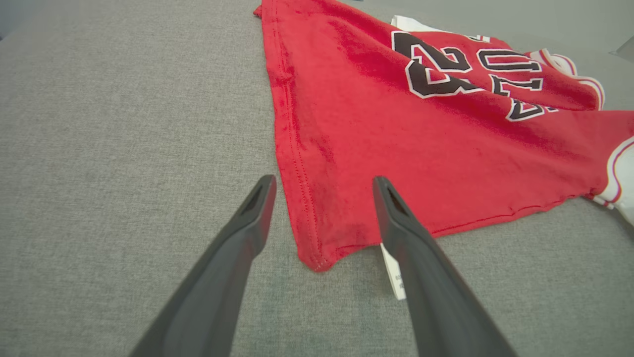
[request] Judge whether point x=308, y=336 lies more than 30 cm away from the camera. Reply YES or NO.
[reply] NO
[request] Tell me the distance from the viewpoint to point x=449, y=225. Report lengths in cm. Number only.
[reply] 17.5
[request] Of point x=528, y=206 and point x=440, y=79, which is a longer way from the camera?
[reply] point x=440, y=79
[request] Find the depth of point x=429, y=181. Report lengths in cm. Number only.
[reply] 18.8
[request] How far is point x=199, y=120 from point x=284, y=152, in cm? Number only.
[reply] 7.5
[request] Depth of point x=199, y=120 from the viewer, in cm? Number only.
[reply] 19.4
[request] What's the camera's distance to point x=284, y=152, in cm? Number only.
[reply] 18.4
